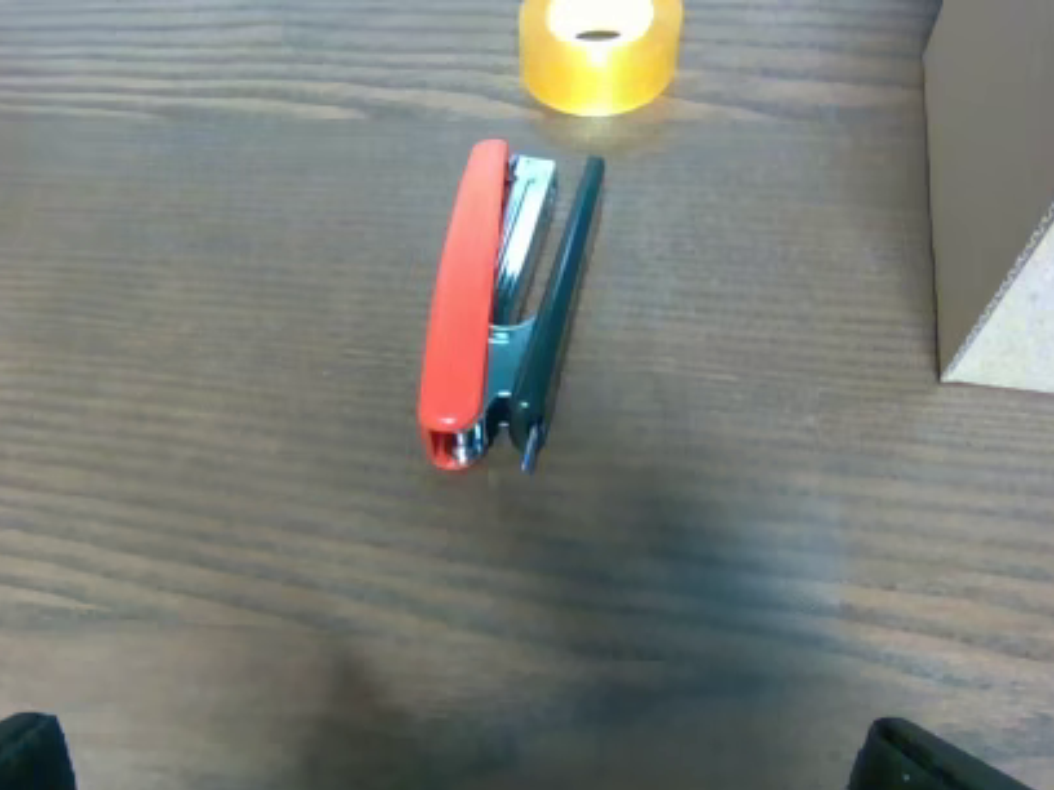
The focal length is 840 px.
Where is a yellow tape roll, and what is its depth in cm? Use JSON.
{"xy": [598, 42], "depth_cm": 25.5}
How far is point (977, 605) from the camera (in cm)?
18.2
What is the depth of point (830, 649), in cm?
18.1
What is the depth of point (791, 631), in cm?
18.4
